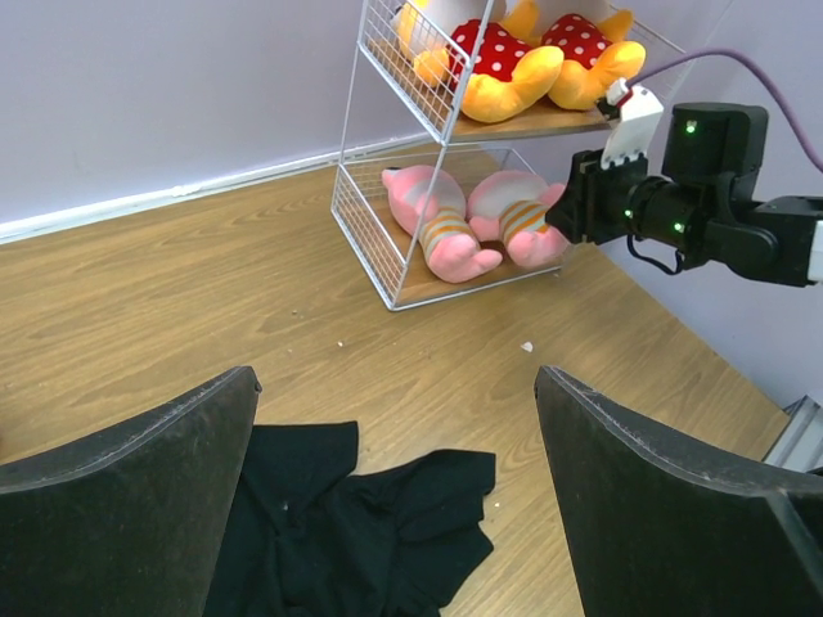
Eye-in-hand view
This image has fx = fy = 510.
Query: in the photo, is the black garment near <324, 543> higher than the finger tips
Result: no
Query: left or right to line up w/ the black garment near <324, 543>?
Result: left
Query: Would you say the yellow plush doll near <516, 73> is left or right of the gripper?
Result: right
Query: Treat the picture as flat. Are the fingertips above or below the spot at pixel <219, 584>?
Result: above
